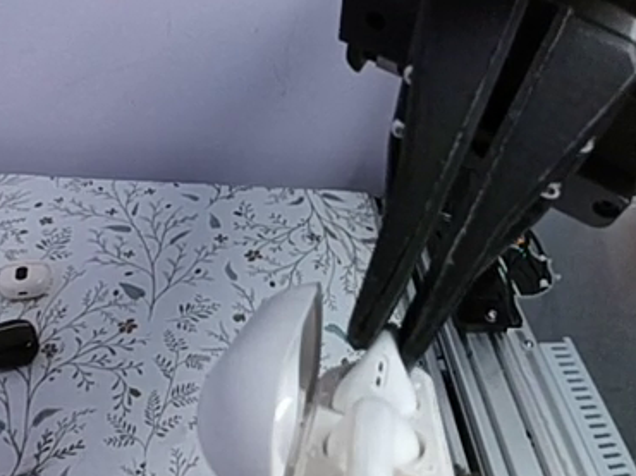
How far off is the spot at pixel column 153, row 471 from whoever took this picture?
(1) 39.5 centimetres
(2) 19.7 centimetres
(1)
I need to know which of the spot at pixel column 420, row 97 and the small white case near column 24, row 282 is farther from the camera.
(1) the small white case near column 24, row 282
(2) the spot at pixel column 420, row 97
(1)
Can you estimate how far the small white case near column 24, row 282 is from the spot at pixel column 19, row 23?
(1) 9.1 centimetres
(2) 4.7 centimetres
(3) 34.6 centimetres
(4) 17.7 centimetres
(3)
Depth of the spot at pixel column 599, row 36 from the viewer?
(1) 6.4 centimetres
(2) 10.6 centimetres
(2)
